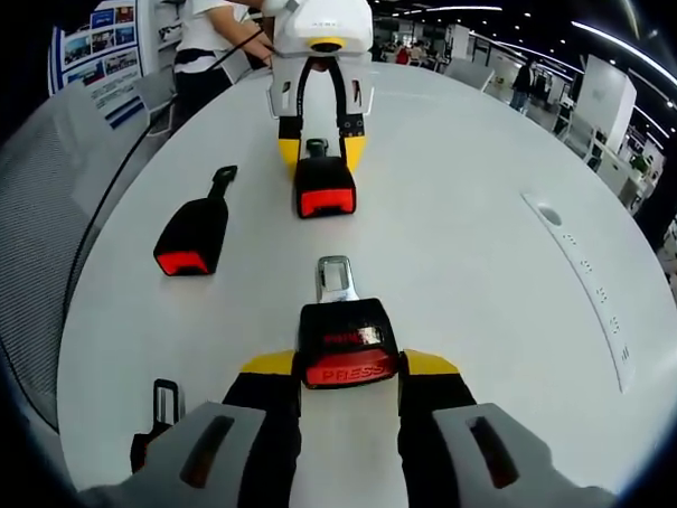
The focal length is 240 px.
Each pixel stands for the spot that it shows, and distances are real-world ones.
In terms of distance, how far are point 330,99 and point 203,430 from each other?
57.3 centimetres

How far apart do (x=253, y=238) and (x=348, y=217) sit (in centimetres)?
8.3

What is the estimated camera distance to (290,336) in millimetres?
137

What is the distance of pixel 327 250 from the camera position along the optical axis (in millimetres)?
181

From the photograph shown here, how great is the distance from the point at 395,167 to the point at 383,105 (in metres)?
0.264

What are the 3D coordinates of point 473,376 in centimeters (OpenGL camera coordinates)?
(8.5, -7.7, -11.7)

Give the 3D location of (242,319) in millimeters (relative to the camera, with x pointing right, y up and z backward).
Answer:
(-63, -43, -143)

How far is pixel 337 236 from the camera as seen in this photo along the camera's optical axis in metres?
0.190

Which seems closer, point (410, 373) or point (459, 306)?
point (410, 373)

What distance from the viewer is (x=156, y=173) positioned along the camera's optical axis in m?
0.277

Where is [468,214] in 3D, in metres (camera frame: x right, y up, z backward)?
(0.129, 0.039, -0.209)

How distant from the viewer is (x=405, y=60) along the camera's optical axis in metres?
3.494

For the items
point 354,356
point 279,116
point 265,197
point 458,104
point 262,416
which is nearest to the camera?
point 262,416

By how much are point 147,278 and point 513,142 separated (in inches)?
24.87

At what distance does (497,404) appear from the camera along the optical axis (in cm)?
10.2

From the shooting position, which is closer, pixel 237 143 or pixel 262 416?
pixel 262 416

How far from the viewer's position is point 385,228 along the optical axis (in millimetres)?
195

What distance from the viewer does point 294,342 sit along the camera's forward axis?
0.442ft

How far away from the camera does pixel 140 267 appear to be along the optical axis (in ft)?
0.544

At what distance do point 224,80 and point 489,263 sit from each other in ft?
3.898

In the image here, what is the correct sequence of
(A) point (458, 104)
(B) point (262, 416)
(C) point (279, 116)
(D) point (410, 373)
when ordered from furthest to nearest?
(A) point (458, 104) > (C) point (279, 116) > (D) point (410, 373) > (B) point (262, 416)

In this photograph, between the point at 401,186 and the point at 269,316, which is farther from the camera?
the point at 401,186

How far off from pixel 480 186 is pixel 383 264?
7.02 inches
